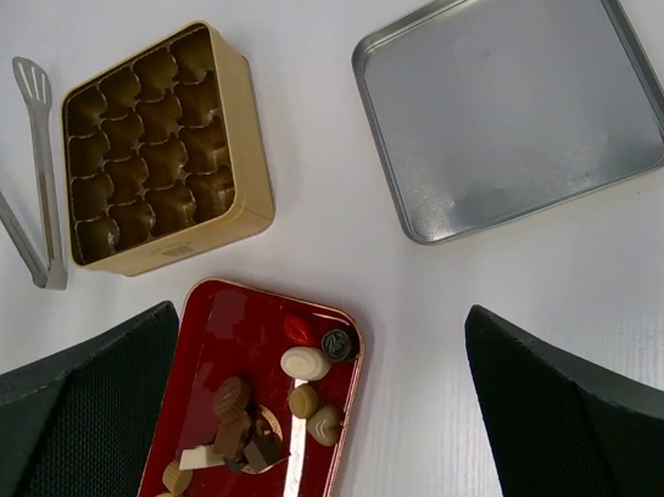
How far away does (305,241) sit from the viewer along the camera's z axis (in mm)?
396

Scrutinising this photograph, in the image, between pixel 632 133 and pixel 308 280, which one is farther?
pixel 308 280

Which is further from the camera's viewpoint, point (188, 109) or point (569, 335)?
point (188, 109)

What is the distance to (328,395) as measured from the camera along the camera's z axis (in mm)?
363

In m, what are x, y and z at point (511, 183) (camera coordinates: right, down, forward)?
(0.127, -0.046, 0.339)

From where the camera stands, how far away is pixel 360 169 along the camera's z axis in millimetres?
388

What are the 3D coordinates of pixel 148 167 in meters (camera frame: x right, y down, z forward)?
(-0.158, -0.069, 0.408)

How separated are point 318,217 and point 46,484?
0.323 meters

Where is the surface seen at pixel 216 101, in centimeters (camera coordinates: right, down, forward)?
(-10.0, -12.6, 41.1)

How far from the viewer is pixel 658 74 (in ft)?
1.044

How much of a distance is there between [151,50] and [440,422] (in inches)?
15.34

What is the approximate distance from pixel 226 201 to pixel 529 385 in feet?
1.132

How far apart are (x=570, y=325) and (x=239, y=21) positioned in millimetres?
397

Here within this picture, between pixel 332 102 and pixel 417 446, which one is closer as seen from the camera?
pixel 417 446

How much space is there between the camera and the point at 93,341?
110 millimetres

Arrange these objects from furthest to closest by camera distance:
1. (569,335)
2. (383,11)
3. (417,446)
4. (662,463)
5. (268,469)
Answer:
(383,11)
(268,469)
(417,446)
(569,335)
(662,463)

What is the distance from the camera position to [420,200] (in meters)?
0.362

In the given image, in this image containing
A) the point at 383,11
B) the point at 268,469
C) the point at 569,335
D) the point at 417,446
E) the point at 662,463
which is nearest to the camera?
the point at 662,463

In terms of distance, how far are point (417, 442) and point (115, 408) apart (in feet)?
0.898

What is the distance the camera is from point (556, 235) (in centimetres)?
32.4

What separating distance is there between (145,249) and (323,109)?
0.190 metres

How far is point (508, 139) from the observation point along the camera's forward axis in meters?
0.345

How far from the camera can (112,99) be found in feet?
1.471
